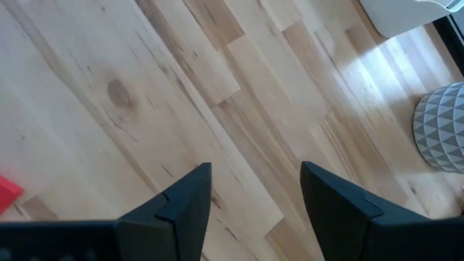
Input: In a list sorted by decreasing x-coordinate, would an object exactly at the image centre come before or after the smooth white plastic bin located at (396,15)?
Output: after
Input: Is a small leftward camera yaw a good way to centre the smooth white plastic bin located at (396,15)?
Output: no
